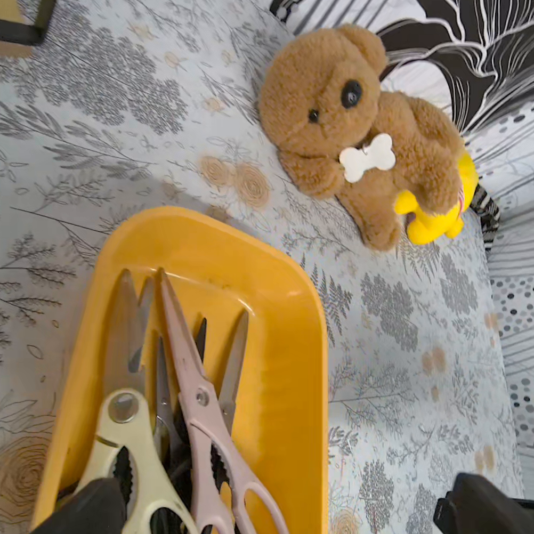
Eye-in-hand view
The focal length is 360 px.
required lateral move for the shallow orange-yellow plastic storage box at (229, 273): Left
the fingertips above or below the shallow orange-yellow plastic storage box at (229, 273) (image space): Below
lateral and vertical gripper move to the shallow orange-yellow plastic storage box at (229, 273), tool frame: Left 38mm, down 27mm
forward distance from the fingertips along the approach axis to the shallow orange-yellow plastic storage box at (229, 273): 186mm
